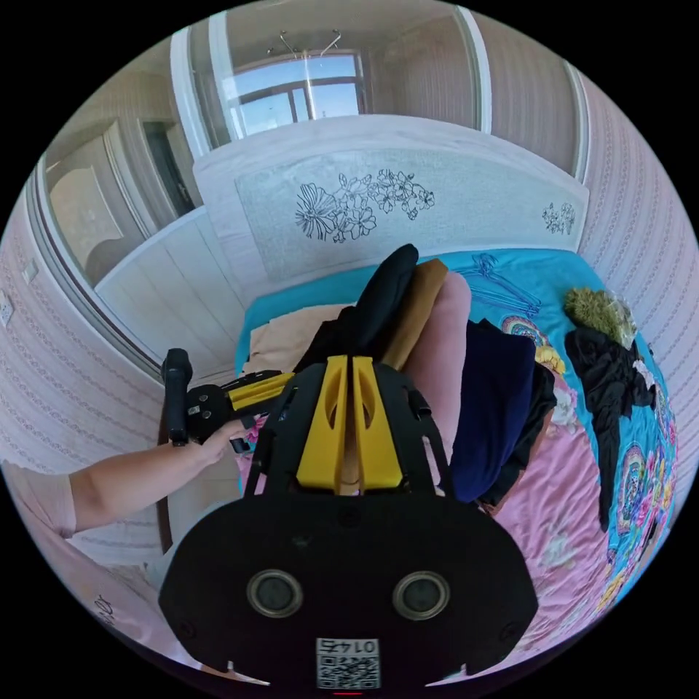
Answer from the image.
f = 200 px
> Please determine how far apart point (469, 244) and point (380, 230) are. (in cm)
32.9 cm.
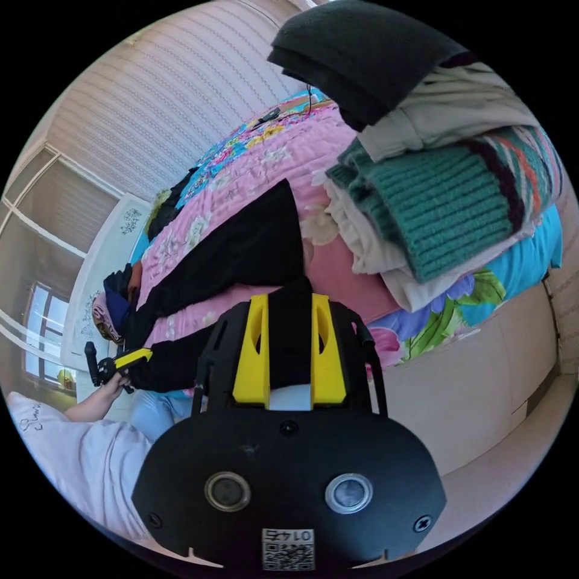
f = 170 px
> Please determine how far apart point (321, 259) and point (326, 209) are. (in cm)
8.9 cm.
